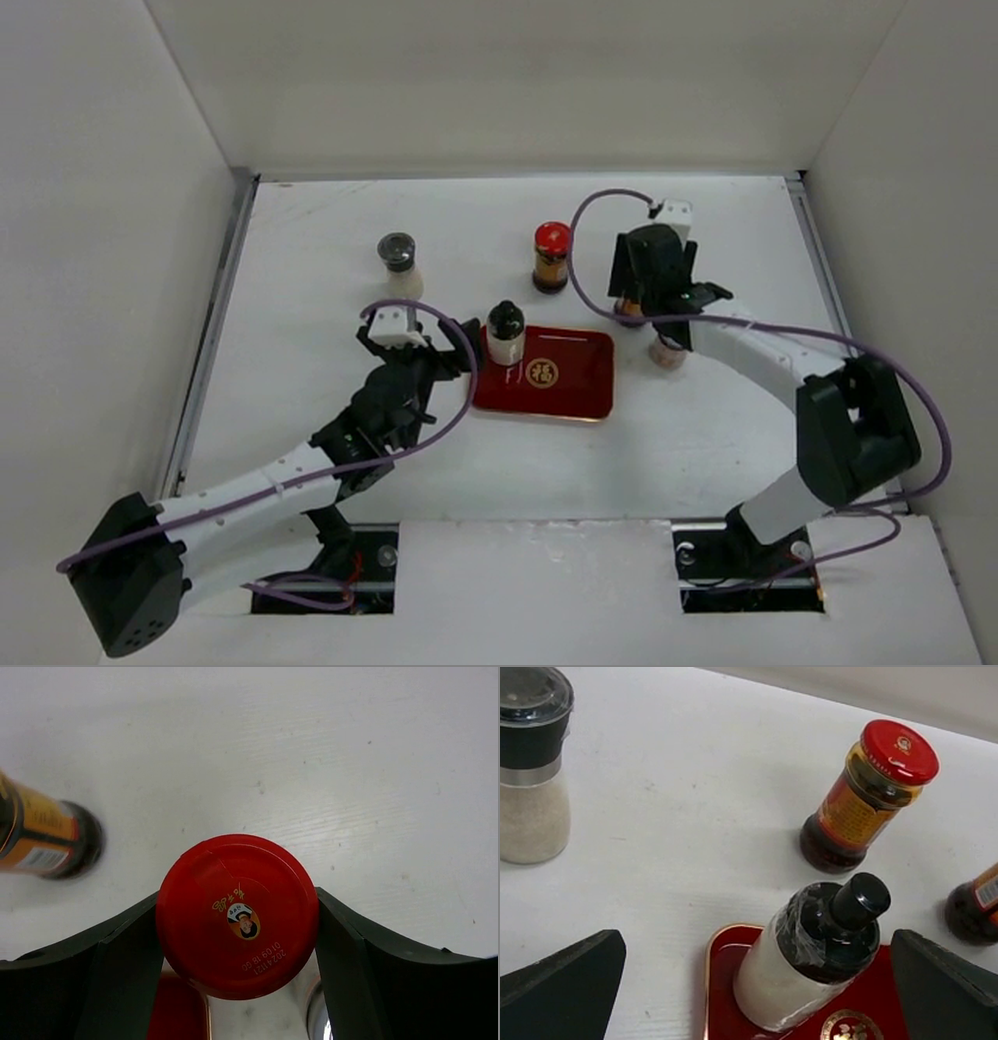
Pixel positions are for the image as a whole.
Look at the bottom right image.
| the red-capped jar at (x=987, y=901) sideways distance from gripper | 20.6 centimetres to the right |
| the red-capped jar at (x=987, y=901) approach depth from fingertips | 18.1 centimetres |
